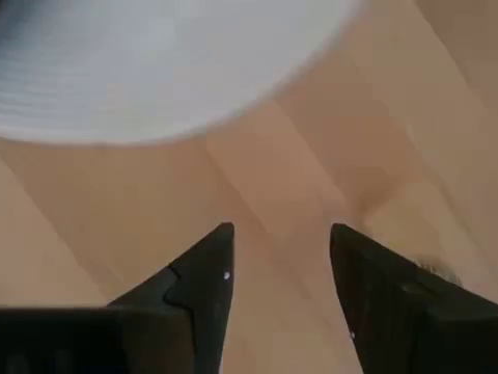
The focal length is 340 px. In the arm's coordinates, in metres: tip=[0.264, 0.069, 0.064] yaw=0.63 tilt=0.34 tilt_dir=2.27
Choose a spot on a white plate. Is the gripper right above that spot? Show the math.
White plate: pixel (80, 71)
Where the gripper would land: (279, 217)
Gap right in the picture ≈ -0.108 m
Gap up in the picture ≈ 0.080 m
Picture right, in the arm's axes = (cos(yaw), sin(yaw)) = (cos(0.63), sin(0.63)) = (0.808, 0.589)
Picture up, in the arm's axes = (-sin(yaw), cos(yaw)) = (-0.589, 0.808)
Move = gap right · picture right + gap up · picture up = -0.108 · (0.808, 0.589) + 0.080 · (-0.589, 0.808) = (-0.134, 0.001) m
Target = tip + move = (0.264, 0.069) + (-0.134, 0.001) = (0.130, 0.070) m
Distance to move = √((-0.134)² + 0.001²) = 0.134 m
Lined up (within 0.02 m)? 0.134 ≥ 0.02, so no
